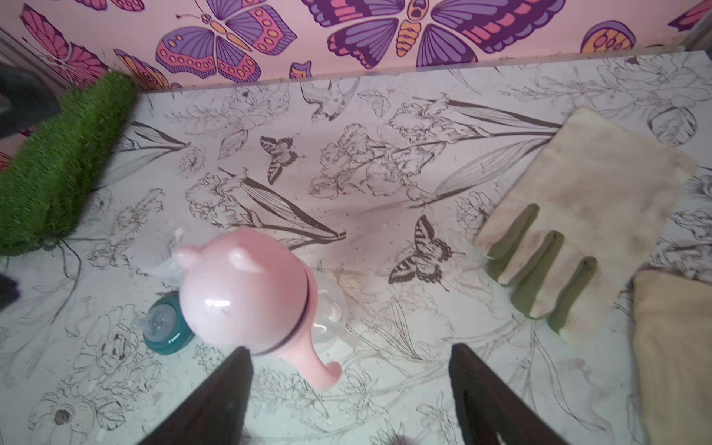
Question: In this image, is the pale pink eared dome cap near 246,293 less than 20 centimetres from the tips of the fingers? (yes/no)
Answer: Yes.

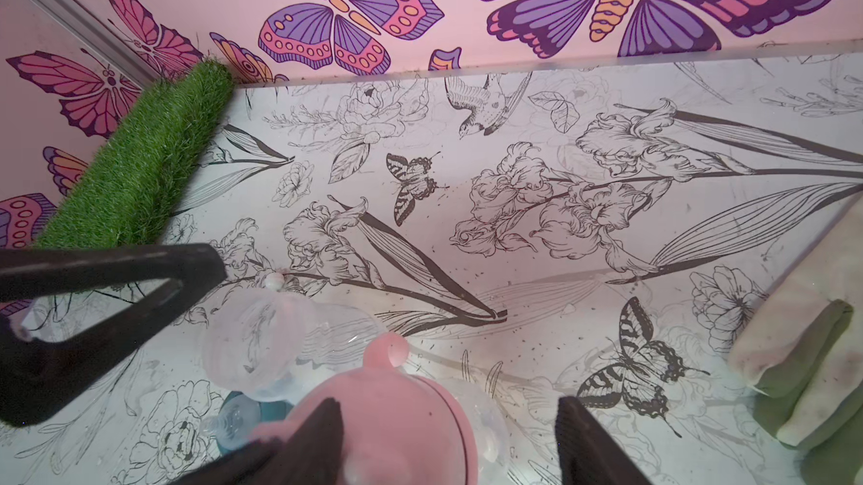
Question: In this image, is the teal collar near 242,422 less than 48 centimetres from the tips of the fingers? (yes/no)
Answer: Yes.

